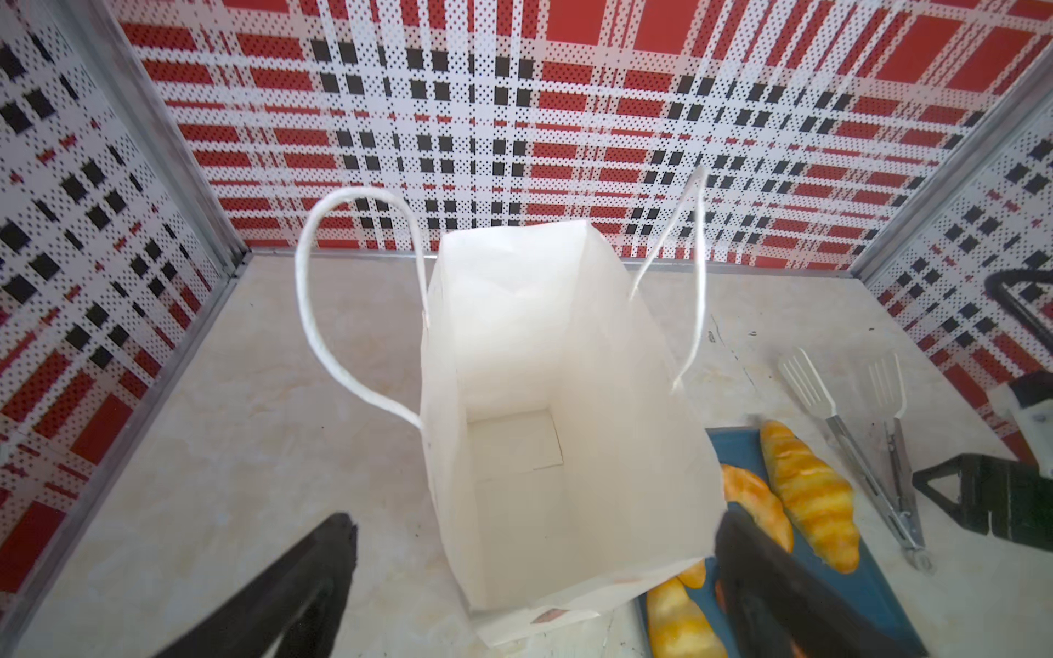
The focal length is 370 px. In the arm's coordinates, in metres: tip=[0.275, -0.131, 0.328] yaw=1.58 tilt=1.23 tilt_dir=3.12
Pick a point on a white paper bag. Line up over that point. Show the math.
White paper bag: at (539, 492)
Where the gripper would land: (495, 655)
Offset right in the picture ≈ 0.039 m
Offset up in the picture ≈ 0.128 m
Picture right, in the arm's axes = (cos(yaw), sin(yaw)) = (cos(1.58), sin(1.58)) = (-0.009, 1.000)
Picture up, in the arm's axes = (-sin(yaw), cos(yaw)) = (-1.000, -0.009)
Move = offset right × picture right + offset up × picture up = 0.039 × (-0.009, 1.000) + 0.128 × (-1.000, -0.009) = (-0.128, 0.038) m
New position = tip + move = (0.275, -0.131) + (-0.128, 0.038) = (0.147, -0.093) m
Distance to move = √((-0.128)² + 0.038²) = 0.134 m
Lined up to begin with (within 0.02 m)? 0.134 ≥ 0.02, so no
